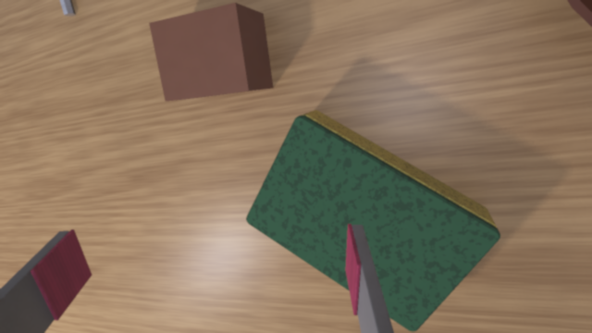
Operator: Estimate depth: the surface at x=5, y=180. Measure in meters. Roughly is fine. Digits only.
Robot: 0.31
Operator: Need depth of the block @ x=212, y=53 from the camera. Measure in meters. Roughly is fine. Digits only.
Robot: 0.17
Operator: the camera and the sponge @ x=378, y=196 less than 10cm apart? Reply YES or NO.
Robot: NO
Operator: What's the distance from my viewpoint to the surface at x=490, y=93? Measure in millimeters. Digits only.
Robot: 165
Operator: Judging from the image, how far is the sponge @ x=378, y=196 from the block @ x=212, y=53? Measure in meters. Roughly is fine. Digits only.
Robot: 0.11
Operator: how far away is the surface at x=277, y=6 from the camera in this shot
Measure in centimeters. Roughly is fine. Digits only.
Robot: 19
